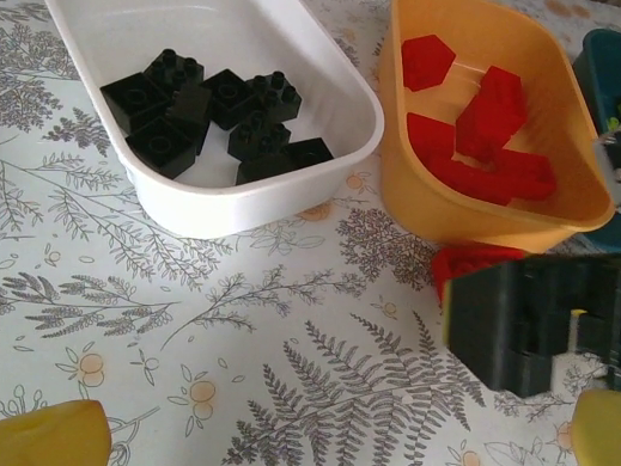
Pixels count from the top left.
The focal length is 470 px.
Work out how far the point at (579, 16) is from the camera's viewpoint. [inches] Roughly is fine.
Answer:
Approximately 24 inches.
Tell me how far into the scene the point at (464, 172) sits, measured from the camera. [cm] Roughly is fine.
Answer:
Approximately 33 centimetres.
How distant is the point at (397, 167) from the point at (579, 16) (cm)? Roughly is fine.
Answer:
Approximately 49 centimetres.
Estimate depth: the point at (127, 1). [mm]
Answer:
Approximately 374 millimetres.
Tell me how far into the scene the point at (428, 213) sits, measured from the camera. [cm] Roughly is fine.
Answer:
Approximately 30 centimetres.
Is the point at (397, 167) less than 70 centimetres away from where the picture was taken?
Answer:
Yes.
